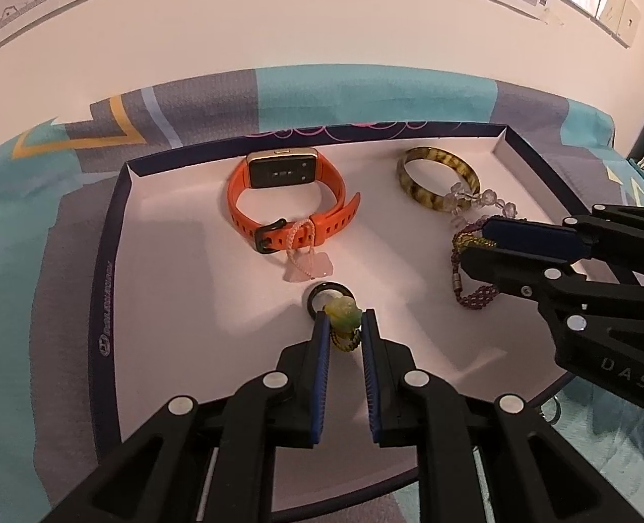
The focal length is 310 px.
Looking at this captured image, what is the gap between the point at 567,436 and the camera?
0.10 meters

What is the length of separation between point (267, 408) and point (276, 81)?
226 mm

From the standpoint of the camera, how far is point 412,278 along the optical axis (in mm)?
157

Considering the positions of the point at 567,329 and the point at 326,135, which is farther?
the point at 326,135

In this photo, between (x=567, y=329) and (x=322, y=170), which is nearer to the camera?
(x=567, y=329)

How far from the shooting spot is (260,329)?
0.14 meters

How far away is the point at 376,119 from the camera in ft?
0.83

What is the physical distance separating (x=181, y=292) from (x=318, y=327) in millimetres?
75

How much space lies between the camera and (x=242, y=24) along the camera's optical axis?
0.589 ft

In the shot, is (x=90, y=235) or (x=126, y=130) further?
(x=126, y=130)

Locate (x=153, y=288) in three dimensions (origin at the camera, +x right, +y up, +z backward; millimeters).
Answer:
(-86, -15, -141)

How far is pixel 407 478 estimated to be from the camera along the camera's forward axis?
7.9cm

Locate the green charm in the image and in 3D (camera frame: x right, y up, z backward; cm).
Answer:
(341, 314), at (0.8, -2.1, -12.5)

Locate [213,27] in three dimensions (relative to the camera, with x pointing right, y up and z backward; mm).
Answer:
(-86, 174, -174)

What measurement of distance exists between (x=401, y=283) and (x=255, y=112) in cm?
17.5

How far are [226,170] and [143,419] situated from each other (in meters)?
0.15

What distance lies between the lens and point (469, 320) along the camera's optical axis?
0.14 metres

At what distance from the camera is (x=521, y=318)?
14.5 centimetres
